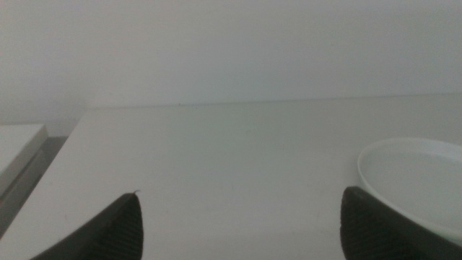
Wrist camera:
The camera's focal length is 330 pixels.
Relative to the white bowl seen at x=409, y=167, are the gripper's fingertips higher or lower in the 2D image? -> lower
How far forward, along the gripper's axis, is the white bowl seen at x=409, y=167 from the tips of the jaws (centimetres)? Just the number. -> 28.4
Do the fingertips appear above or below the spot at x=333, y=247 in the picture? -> above
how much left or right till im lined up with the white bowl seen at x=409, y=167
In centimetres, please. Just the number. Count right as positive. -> +23.3
